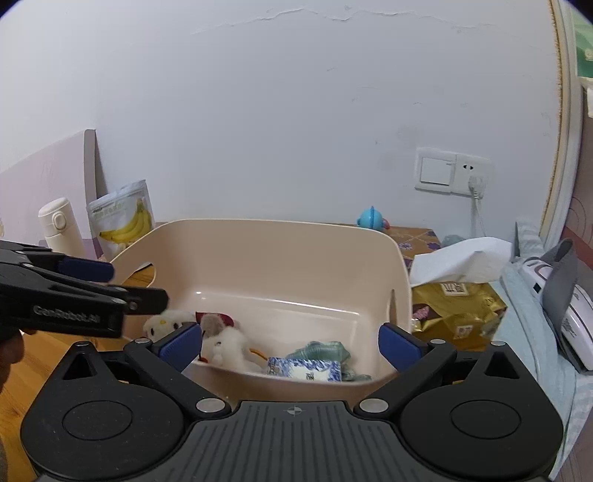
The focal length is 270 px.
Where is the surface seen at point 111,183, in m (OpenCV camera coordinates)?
(-0.500, -0.214, 0.622)

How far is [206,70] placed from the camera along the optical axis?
1.487ft

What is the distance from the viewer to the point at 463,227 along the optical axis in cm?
55.4

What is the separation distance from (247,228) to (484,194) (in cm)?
52.4

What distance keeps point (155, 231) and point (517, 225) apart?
75.4cm

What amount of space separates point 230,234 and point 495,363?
0.319 m

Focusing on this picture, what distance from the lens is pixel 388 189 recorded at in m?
0.543

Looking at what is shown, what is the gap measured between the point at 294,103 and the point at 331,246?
1.096ft

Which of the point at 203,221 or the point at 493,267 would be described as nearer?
the point at 493,267

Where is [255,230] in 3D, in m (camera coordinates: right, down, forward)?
(-0.047, -0.038, 0.335)

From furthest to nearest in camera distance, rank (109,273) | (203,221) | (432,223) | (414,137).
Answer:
(432,223), (414,137), (203,221), (109,273)

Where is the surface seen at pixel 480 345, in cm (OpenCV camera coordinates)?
(23.4, 10.5, 27.7)

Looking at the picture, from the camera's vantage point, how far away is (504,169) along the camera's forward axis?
0.463 metres

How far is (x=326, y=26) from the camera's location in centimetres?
38.1

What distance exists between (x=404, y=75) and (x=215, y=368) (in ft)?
1.834

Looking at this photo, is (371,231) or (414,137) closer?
(371,231)

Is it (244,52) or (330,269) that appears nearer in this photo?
(330,269)

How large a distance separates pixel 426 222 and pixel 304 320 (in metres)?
0.393

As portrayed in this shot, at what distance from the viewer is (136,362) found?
0.235 feet

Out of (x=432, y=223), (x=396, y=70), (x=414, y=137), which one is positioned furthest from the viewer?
(x=432, y=223)

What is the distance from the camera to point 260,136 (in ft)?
1.720

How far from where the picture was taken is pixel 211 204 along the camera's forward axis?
2.032 ft

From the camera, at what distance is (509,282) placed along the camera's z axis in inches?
13.59
